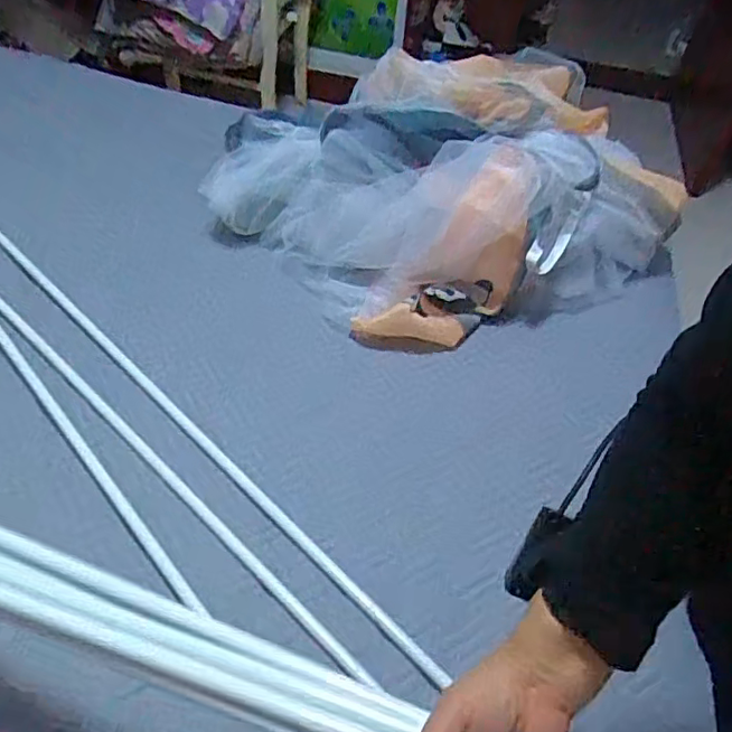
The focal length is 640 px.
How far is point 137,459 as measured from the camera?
32.59 inches

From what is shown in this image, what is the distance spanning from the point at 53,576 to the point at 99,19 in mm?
1944

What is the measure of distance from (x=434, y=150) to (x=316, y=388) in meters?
0.427

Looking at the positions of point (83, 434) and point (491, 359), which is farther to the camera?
point (491, 359)

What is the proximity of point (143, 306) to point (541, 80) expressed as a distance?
751mm

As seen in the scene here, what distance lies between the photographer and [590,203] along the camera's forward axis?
101.3 centimetres

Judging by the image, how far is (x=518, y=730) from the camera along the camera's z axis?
423mm

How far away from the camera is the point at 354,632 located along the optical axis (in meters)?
0.709

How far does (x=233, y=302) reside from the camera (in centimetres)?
105.3

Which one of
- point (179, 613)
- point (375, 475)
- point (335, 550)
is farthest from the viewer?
point (375, 475)

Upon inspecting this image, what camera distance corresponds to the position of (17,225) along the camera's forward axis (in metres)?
1.152

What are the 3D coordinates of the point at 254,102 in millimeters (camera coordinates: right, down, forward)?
(-369, -875, 2127)

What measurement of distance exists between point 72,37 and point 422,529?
1991mm

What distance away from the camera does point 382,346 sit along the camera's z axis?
996mm

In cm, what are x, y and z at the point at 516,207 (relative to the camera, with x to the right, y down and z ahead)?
(22.2, -23.4, 93.9)

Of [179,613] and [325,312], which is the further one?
[325,312]

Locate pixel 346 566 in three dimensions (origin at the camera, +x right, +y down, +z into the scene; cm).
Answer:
(-2.3, 23.7, 76.0)

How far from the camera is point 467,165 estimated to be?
40.65 inches

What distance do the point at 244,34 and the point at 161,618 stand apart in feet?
6.286

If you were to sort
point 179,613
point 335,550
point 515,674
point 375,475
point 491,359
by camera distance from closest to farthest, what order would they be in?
point 515,674 < point 179,613 < point 335,550 < point 375,475 < point 491,359

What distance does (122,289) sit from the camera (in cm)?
103.5

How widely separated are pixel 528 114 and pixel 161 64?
4.882 feet
